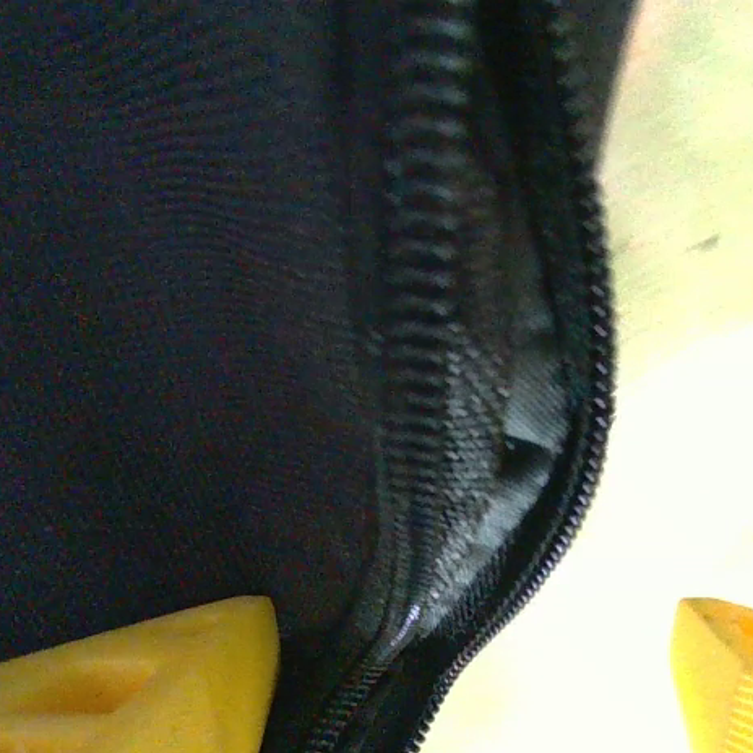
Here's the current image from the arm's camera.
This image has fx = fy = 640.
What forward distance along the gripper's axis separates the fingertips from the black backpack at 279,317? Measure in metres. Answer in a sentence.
Looking down the gripper's axis, the fingertips are behind the black backpack at 279,317 by 0.021 m.
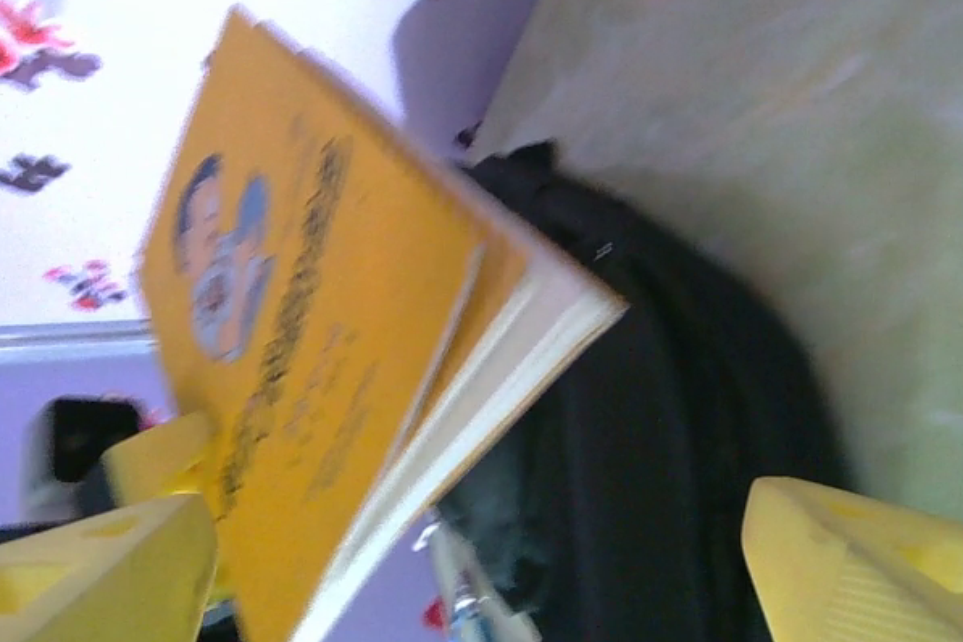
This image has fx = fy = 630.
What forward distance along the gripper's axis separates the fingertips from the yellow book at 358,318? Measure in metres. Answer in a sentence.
Looking down the gripper's axis, the fingertips are behind the yellow book at 358,318 by 0.072 m.
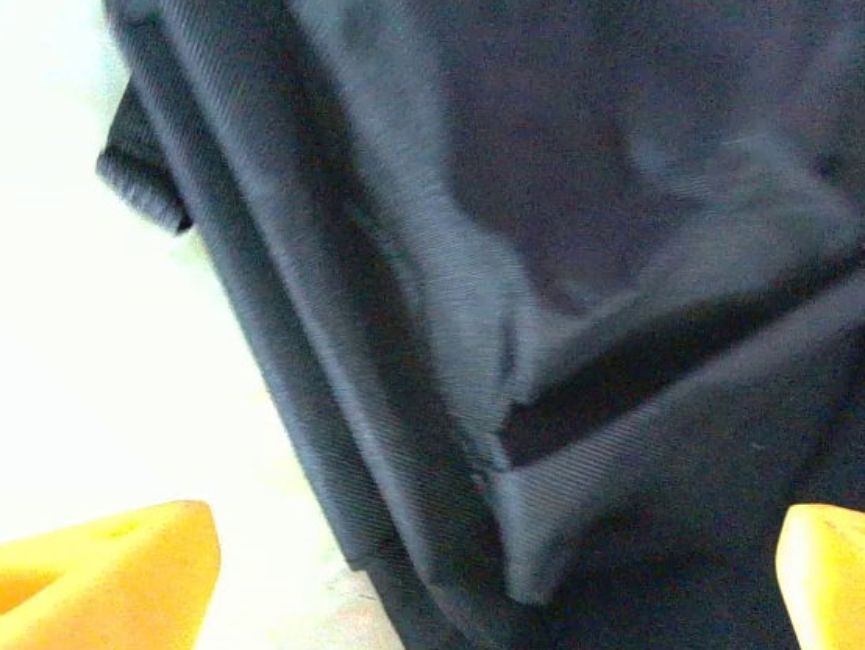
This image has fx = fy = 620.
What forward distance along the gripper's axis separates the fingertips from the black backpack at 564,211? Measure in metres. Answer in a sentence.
Looking down the gripper's axis, the fingertips are behind the black backpack at 564,211 by 0.087 m.
